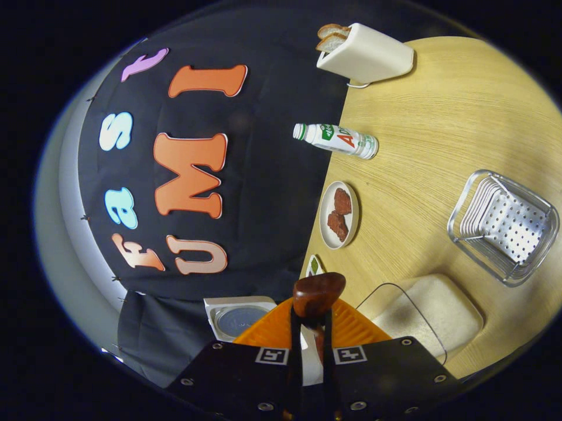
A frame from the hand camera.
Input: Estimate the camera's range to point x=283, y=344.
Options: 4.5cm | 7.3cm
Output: 7.3cm
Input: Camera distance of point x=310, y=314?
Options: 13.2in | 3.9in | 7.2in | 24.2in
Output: 3.9in
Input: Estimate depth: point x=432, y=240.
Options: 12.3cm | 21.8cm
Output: 21.8cm
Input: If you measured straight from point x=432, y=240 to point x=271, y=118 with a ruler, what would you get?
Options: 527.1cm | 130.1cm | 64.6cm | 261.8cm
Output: 64.6cm
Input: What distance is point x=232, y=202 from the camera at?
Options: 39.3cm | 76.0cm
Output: 76.0cm
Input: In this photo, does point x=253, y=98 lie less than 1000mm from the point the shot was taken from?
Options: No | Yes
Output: Yes
